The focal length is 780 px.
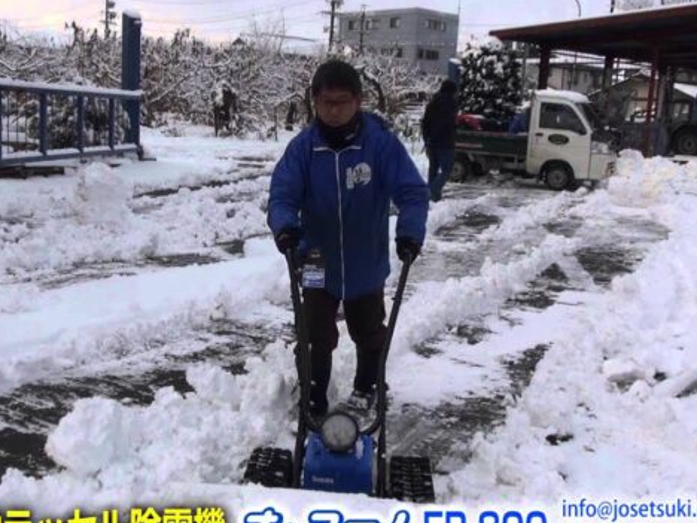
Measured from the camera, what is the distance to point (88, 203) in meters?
8.31

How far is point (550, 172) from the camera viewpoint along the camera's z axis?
49.6 feet

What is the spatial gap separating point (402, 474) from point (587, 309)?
3676 millimetres

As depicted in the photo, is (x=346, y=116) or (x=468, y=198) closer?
(x=346, y=116)

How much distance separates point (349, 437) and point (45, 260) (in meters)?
4.79

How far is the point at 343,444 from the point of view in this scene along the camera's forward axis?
288cm

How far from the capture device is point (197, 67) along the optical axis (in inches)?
1014

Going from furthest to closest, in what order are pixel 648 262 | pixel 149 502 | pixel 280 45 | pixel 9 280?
pixel 280 45 → pixel 648 262 → pixel 9 280 → pixel 149 502

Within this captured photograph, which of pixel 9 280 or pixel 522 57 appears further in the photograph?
pixel 522 57

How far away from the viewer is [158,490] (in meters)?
2.85

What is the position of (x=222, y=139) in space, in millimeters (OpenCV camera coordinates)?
(-3600, -3493, 22099)

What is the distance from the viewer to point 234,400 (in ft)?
13.0

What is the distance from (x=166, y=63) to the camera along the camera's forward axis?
2547 centimetres

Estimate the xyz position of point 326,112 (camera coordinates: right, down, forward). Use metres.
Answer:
(-0.09, -0.64, 3.34)

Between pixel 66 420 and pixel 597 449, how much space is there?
2486 mm

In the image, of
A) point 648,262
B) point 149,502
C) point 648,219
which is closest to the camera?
point 149,502

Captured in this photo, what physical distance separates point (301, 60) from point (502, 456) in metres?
28.4

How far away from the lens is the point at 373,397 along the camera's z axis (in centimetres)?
380

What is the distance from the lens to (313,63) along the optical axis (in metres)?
29.5

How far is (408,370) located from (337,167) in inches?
70.9

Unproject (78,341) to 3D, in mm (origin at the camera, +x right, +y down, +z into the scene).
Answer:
(-1675, 498, 4785)

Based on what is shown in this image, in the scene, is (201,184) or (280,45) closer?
(201,184)

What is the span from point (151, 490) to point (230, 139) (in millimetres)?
19939
